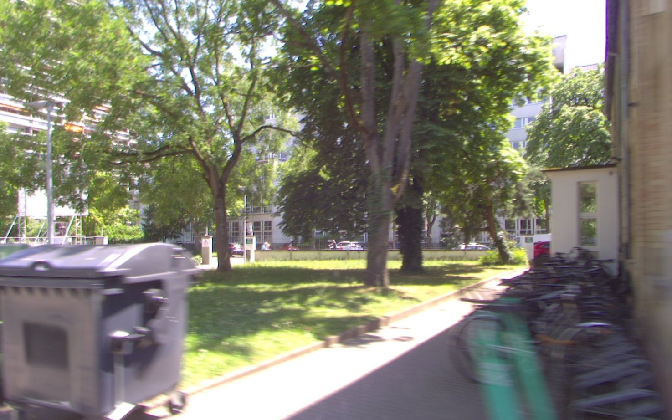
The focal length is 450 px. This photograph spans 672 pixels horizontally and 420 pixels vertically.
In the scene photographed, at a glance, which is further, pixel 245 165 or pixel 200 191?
pixel 200 191

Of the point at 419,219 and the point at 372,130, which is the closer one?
the point at 372,130

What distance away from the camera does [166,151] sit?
69.1 feet

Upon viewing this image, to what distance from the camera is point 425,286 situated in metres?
12.3

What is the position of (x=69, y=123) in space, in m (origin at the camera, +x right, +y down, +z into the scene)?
(-10.51, -3.28, 17.48)

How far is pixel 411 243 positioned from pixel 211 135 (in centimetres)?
865

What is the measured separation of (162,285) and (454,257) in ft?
91.0

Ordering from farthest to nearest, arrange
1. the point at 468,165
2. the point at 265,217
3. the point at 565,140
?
the point at 265,217 > the point at 565,140 > the point at 468,165

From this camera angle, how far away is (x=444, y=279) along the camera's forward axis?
50.3 ft

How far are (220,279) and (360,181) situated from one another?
661cm

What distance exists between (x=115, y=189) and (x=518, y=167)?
18.7 meters

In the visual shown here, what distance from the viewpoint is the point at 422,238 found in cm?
1835

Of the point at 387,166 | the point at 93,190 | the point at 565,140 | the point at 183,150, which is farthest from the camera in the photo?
the point at 565,140

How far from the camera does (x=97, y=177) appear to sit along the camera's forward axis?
16.8 meters

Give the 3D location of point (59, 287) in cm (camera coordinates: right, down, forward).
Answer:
(-191, 51, 302)

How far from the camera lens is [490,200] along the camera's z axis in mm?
23510

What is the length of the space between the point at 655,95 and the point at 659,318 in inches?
105

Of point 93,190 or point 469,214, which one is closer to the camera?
point 93,190

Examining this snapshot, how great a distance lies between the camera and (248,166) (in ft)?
77.1

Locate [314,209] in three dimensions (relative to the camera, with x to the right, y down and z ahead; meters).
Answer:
(-0.96, -0.03, 19.41)

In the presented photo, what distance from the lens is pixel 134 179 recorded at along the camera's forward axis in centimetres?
1794

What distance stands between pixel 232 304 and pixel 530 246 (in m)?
25.1

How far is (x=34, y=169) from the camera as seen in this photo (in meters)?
13.1
